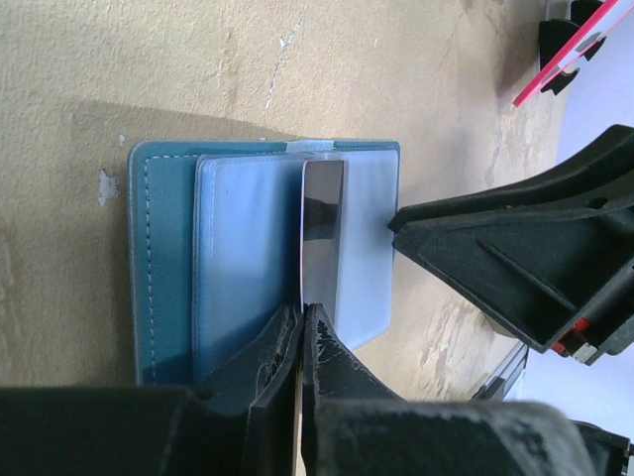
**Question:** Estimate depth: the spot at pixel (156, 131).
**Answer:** 12 cm.

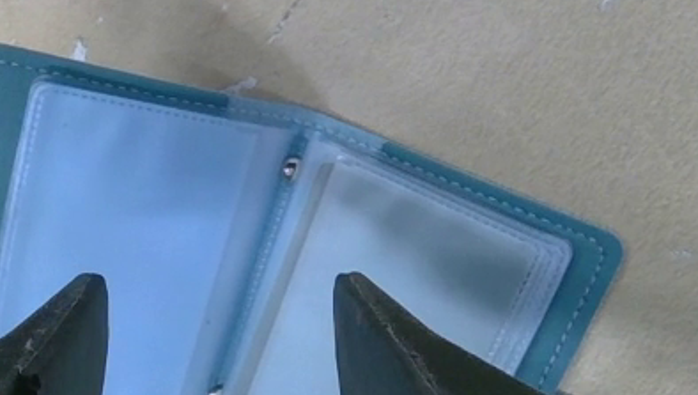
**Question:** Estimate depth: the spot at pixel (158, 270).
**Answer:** 19 cm.

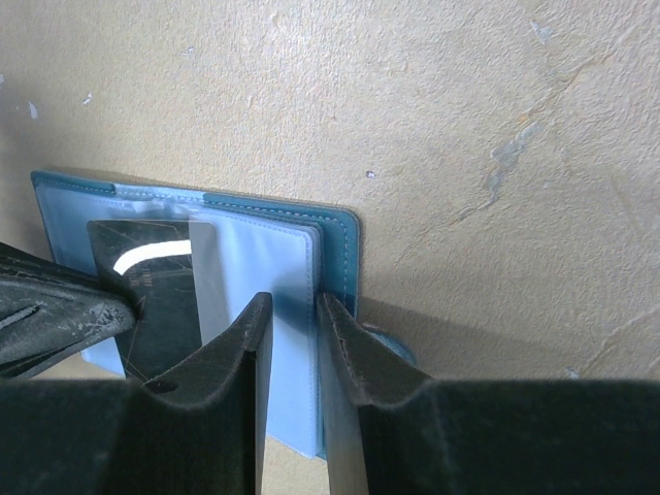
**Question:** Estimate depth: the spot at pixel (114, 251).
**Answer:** 17 cm.

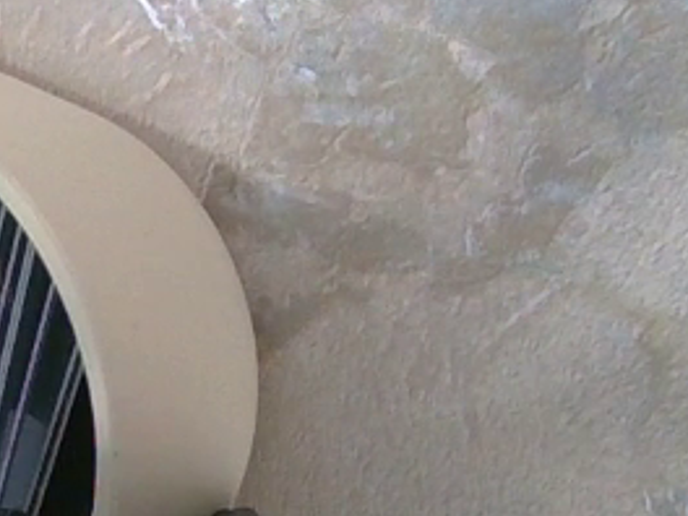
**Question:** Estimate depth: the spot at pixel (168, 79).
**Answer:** 16 cm.

